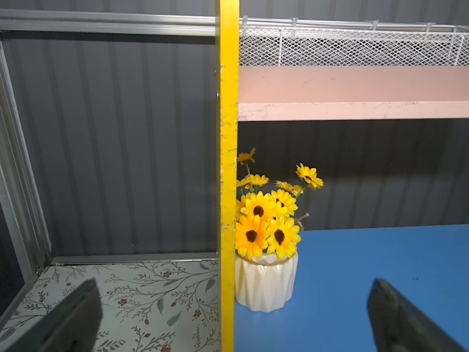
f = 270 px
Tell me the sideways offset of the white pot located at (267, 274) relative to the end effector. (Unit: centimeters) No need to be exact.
right 4

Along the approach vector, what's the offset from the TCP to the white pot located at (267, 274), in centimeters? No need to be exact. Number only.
16

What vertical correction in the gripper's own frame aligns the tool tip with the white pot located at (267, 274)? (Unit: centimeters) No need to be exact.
down 19

